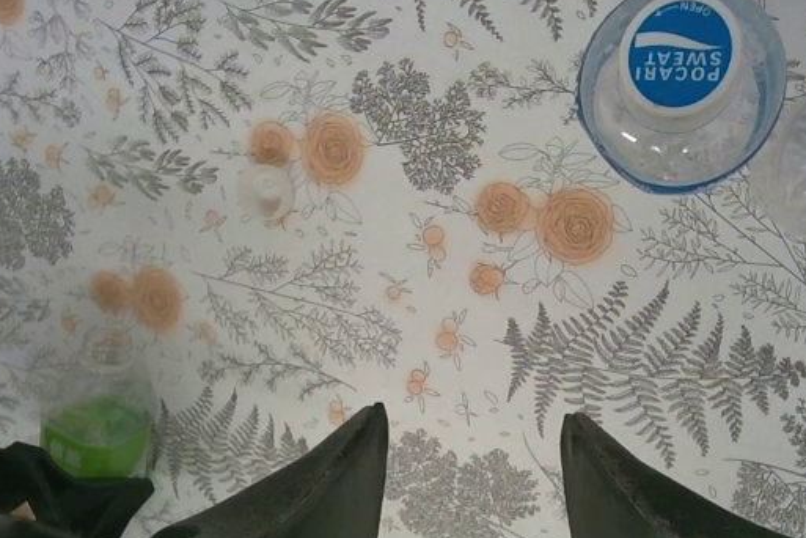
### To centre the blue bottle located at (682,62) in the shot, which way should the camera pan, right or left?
right

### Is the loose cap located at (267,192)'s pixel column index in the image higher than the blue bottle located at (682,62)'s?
no

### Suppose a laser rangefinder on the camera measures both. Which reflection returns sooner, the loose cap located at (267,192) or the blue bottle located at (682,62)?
the blue bottle

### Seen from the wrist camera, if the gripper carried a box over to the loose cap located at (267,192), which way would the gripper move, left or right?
left

